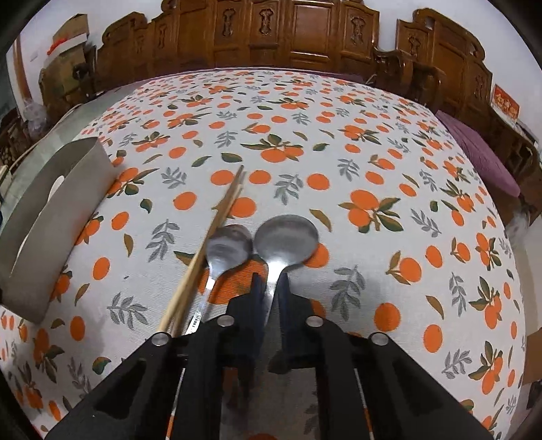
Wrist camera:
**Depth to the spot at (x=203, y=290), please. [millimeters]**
125mm

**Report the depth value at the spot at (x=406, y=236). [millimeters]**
151mm

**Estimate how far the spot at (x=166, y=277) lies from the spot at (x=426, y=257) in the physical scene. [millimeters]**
202mm

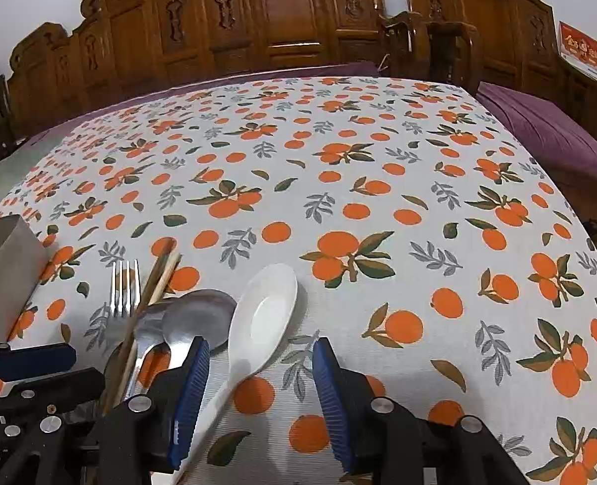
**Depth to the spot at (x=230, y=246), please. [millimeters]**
213mm

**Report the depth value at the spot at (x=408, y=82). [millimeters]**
483mm

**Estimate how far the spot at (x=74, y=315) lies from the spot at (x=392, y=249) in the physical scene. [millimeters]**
232mm

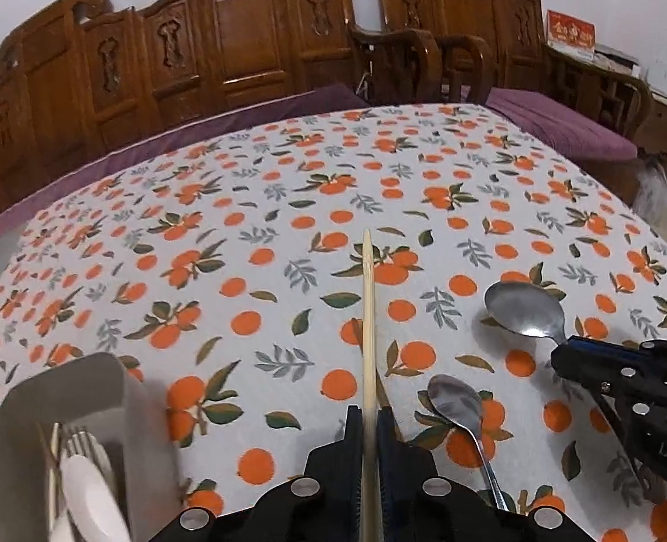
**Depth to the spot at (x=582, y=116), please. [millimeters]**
919mm

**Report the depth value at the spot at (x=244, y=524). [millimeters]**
60mm

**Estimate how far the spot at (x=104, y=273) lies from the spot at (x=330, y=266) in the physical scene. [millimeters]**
233mm

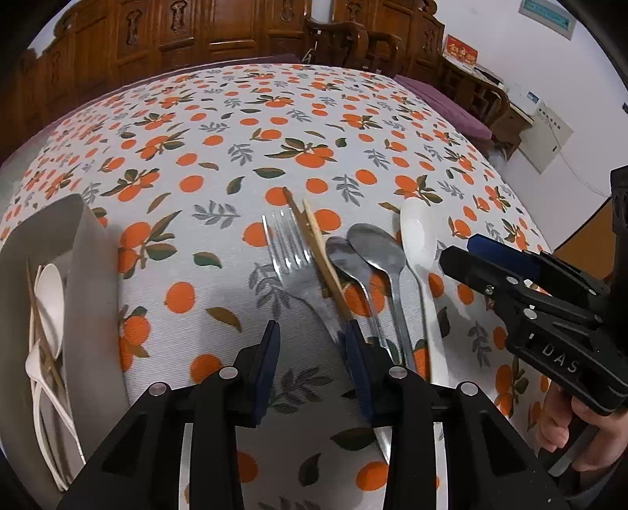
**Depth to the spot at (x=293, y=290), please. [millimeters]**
148mm

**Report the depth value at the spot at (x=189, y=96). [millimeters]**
269mm

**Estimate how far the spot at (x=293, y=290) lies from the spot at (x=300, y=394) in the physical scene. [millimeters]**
62mm

